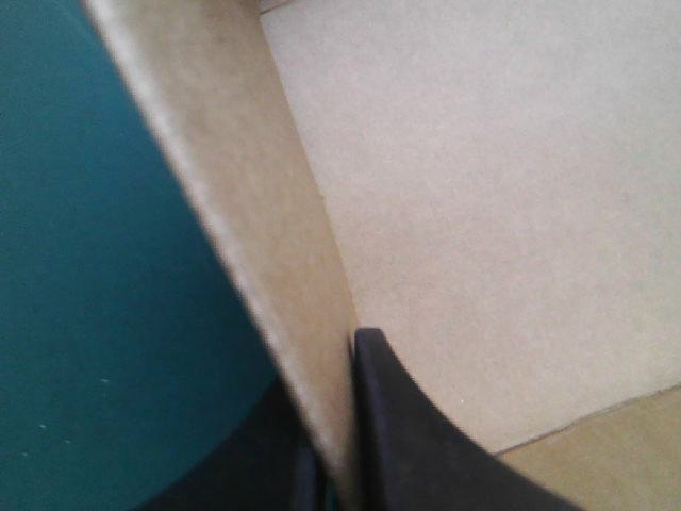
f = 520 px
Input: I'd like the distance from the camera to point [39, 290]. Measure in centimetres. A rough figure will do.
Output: 19 centimetres
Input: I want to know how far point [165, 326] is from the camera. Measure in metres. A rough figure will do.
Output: 0.19 metres
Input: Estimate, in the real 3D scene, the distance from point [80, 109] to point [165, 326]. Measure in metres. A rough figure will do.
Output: 0.08 metres
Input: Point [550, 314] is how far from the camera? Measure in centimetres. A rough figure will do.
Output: 19 centimetres
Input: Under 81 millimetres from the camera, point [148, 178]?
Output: No
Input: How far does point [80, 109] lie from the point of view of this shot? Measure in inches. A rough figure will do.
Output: 7 inches
